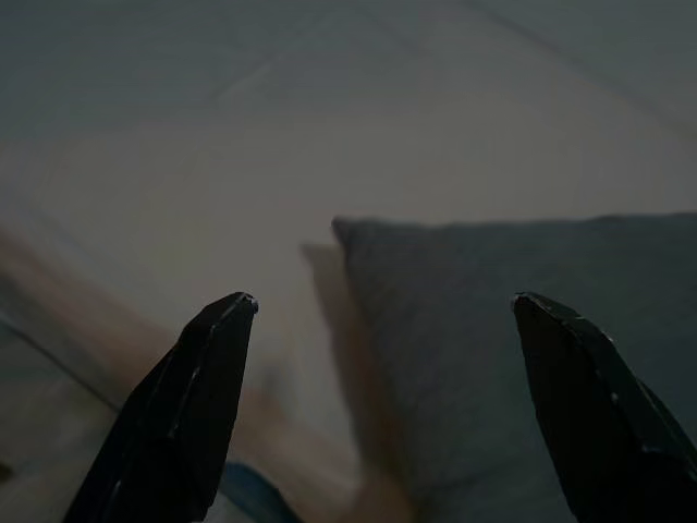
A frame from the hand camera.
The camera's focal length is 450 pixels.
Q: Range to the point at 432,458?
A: The depth is 0.223 metres.
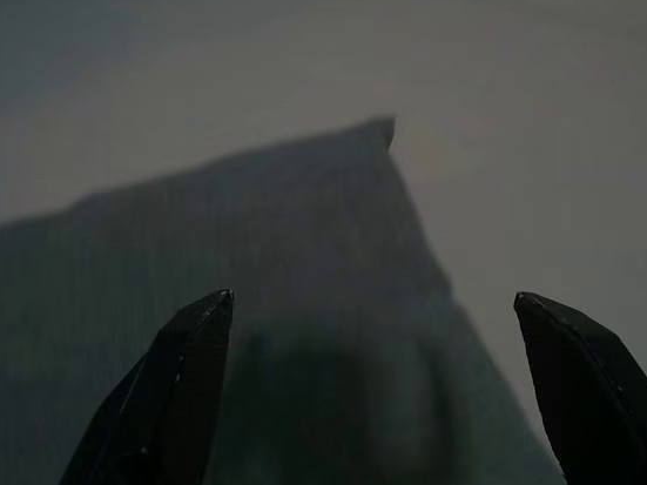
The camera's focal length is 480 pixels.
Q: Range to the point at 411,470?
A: The depth is 0.161 metres.
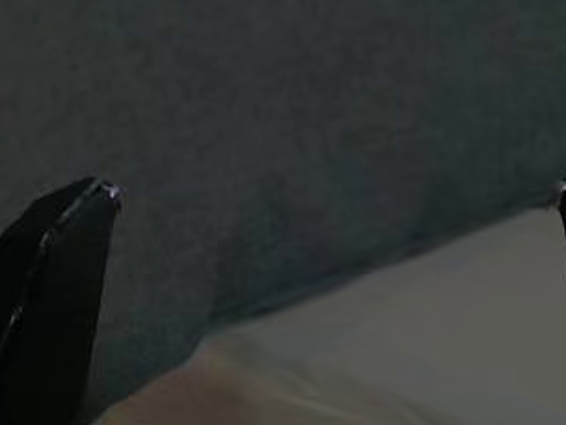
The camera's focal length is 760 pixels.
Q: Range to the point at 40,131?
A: The depth is 0.298 metres.
